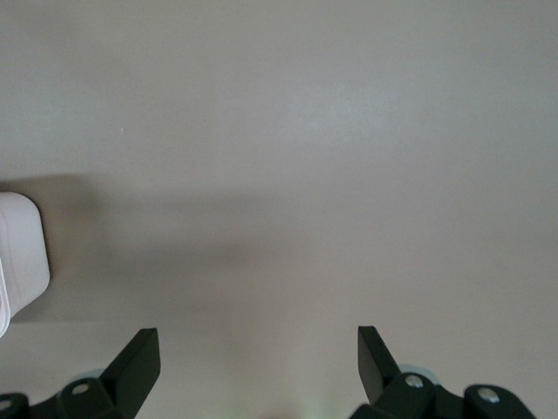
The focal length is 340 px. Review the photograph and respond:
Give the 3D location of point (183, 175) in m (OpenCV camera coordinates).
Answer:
(-0.169, -0.061, 0.585)

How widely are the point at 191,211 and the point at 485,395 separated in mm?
547

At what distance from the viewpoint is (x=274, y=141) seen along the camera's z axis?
57.4 centimetres

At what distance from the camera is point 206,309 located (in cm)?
63.0

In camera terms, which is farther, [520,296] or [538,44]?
[520,296]

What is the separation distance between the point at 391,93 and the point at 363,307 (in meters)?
0.383

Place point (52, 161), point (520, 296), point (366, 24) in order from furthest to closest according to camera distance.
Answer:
1. point (520, 296)
2. point (52, 161)
3. point (366, 24)

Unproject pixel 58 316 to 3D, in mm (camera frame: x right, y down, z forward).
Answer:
(-422, 200, 634)

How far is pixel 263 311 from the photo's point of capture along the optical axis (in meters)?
0.630

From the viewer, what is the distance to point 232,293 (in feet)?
2.048

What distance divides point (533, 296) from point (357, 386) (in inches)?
14.60

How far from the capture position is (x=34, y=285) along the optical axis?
0.560m

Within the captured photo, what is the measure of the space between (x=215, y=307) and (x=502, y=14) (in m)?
0.694

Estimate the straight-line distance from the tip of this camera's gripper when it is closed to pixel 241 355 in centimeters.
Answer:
53.5

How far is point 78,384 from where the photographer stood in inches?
4.26

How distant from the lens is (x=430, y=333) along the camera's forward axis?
2.093 feet

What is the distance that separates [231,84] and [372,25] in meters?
0.247

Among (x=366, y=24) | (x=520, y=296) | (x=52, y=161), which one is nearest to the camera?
(x=366, y=24)

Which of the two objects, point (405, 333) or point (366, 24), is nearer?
point (366, 24)

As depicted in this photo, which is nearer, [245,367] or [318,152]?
[318,152]

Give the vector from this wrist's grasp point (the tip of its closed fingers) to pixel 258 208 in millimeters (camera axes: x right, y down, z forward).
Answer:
(-29, -65, 431)

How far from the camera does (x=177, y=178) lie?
0.585 meters

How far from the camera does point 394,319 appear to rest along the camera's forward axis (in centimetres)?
63.3

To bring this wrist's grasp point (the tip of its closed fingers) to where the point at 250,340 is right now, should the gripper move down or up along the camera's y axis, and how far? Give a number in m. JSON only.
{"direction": "down", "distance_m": 0.186}

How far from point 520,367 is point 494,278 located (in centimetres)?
19.4

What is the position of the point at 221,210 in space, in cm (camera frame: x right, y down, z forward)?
(-10.4, 0.0, 59.6)

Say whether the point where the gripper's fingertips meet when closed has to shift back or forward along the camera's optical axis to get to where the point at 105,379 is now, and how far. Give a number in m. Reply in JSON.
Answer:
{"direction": "back", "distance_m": 0.050}
